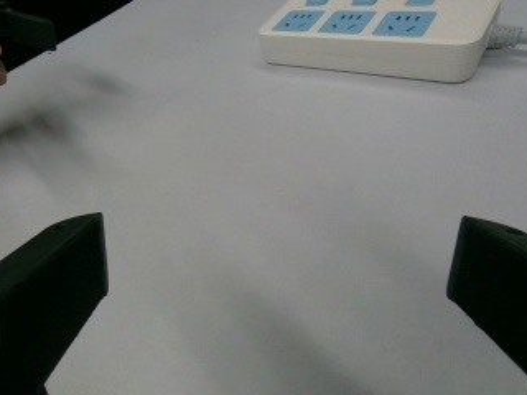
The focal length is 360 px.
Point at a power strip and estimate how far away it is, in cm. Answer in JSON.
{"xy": [405, 38], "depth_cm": 23.5}
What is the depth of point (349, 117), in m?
0.244
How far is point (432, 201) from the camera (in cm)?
18.5
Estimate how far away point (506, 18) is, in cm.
26.7
